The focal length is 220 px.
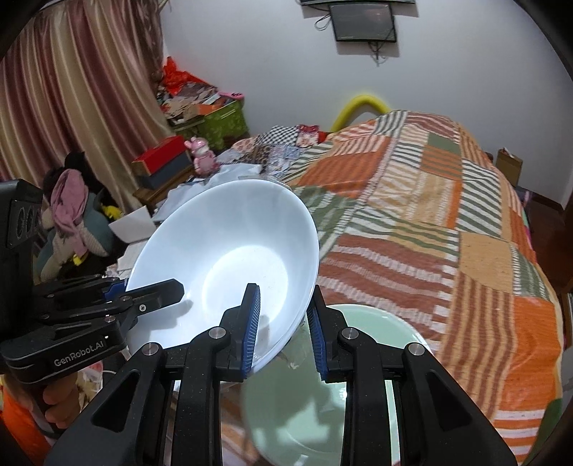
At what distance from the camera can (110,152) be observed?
1140 millimetres

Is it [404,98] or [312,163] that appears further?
[404,98]

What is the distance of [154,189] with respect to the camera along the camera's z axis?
3.221 feet

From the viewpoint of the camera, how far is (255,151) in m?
1.056

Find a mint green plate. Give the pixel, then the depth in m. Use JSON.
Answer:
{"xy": [371, 324], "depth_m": 0.208}

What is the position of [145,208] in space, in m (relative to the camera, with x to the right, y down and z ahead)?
(-0.439, -0.097, 0.621)

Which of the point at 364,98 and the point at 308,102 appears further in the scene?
the point at 308,102

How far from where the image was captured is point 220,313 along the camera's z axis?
149mm

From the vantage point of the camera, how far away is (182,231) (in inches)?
6.56

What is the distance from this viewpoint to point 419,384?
4.7 centimetres

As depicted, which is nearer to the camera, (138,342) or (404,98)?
(138,342)

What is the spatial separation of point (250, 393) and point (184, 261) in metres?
0.144

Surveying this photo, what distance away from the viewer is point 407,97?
1.070 metres

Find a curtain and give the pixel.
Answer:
(71, 107)

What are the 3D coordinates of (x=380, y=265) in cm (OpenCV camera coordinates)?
(14.1, 3.8, 28.7)

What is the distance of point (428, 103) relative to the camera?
3.358 ft

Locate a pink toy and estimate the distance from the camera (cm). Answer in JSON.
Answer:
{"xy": [202, 157], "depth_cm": 99.4}

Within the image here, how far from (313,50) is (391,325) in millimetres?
1636

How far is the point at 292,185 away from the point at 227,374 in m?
0.484

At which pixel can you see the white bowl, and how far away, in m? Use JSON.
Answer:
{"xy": [229, 251], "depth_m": 0.174}

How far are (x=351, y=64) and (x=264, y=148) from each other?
0.892 metres
